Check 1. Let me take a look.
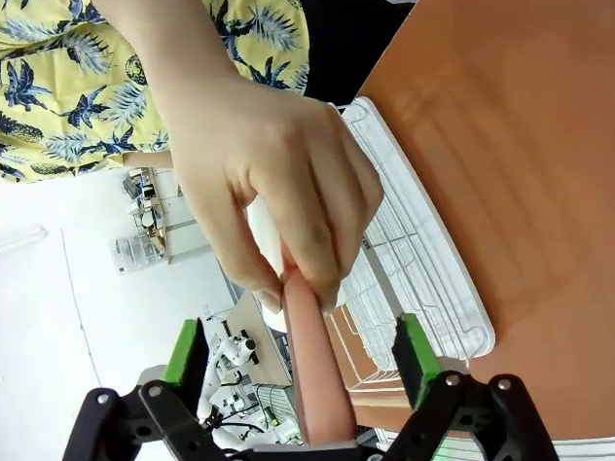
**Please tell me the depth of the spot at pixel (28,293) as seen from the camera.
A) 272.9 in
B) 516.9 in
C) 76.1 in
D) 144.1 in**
D

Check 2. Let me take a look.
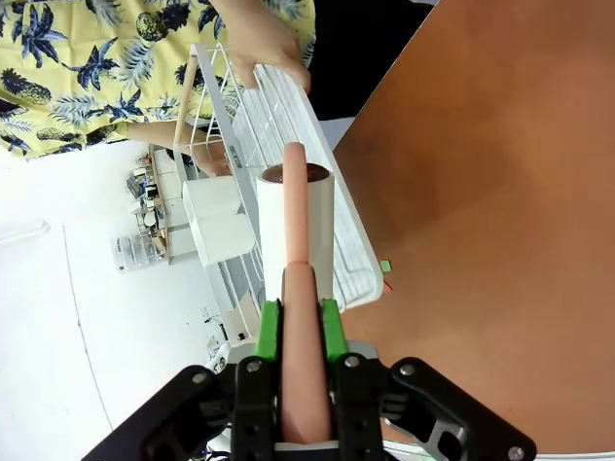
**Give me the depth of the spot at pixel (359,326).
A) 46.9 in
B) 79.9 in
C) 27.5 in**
C

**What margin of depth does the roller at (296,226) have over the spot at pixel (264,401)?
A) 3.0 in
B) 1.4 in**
A

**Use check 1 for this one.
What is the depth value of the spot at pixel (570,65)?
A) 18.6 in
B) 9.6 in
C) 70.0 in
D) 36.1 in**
B

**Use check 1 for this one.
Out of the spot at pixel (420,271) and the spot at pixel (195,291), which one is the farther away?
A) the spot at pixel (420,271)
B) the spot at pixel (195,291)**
B

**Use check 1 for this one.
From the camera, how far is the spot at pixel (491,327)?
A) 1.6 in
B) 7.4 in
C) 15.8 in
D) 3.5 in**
C

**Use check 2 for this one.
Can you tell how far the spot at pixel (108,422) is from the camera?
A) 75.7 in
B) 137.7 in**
B

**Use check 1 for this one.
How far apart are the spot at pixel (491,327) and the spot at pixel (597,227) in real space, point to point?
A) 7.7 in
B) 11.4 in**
A

